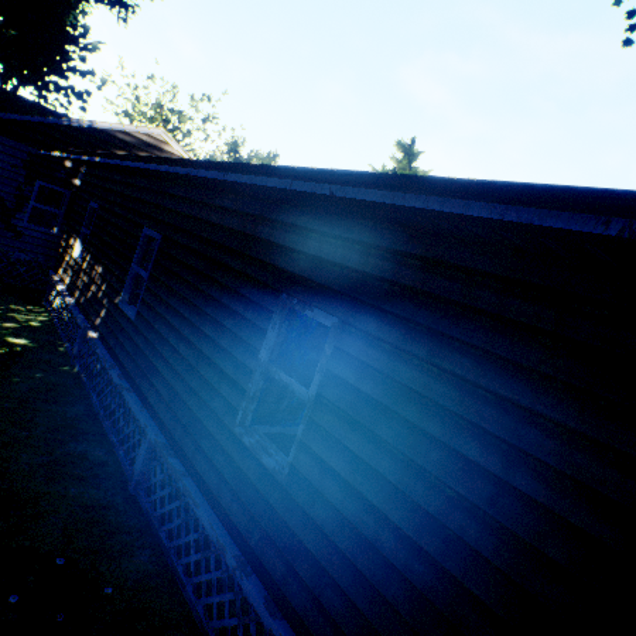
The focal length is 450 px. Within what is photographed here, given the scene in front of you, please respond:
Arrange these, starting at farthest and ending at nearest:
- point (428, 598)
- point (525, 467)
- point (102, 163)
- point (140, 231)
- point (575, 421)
point (140, 231) > point (102, 163) > point (428, 598) > point (525, 467) > point (575, 421)

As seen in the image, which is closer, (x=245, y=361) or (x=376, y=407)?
(x=376, y=407)

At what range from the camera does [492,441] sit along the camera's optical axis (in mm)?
2878

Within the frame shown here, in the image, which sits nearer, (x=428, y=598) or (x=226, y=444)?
(x=428, y=598)

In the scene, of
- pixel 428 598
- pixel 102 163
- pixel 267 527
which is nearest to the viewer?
pixel 428 598

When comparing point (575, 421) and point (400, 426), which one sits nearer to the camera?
point (575, 421)

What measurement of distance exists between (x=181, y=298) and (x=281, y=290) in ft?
8.13

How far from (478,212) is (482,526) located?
2.01 meters

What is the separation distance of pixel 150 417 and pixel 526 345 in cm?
553

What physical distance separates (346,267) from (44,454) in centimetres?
566

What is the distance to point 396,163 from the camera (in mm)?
28044

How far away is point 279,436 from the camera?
788 centimetres

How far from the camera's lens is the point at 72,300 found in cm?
1155

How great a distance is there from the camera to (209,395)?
5.59 metres

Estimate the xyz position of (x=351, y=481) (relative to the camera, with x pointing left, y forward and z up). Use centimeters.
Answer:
(-27, 368, -129)

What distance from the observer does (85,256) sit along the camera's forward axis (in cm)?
1157

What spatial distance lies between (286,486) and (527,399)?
7.87ft

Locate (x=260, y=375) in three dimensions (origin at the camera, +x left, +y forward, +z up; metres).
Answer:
(0.62, 4.95, -0.61)

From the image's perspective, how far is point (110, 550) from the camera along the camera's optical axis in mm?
5545

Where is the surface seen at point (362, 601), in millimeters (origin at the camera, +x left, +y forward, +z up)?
(-324, 3400, -2040)

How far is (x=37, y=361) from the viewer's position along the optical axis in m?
10.00

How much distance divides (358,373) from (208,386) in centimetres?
250

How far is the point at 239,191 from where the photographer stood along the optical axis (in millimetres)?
5465
